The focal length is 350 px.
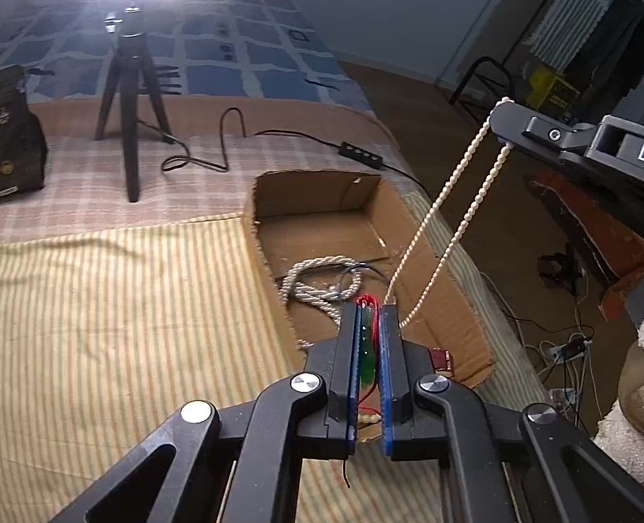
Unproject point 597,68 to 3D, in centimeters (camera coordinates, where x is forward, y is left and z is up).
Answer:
(137.2, -163.4, 113.3)

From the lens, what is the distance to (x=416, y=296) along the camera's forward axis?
0.38 meters

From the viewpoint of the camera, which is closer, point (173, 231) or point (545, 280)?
point (173, 231)

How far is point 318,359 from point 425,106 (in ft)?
5.97

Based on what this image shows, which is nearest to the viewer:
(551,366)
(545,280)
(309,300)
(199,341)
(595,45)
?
(199,341)

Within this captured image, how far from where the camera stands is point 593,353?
3.069 feet

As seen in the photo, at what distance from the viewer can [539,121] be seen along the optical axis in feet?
0.40

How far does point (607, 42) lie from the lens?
1.23 meters

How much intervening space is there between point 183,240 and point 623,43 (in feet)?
7.75

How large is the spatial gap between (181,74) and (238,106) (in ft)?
0.55

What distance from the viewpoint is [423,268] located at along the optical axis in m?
0.37

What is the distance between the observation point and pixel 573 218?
4.318 ft

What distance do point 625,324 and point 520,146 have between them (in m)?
1.64

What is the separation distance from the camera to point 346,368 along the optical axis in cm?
8.8

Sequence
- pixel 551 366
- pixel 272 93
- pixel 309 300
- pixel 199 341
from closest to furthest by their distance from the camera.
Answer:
pixel 199 341 → pixel 309 300 → pixel 272 93 → pixel 551 366

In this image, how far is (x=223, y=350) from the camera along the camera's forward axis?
0.29 m

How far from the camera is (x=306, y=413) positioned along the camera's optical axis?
0.258ft

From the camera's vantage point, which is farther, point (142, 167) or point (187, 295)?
point (142, 167)

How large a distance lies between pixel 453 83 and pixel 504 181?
94.6 centimetres

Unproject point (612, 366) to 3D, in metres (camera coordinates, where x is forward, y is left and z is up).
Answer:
(0.936, -1.060, -0.436)

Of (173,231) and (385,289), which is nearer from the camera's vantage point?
(173,231)

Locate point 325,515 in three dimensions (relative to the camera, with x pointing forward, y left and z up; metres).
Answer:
(0.231, 0.005, -0.208)

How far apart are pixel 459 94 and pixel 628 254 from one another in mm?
1439
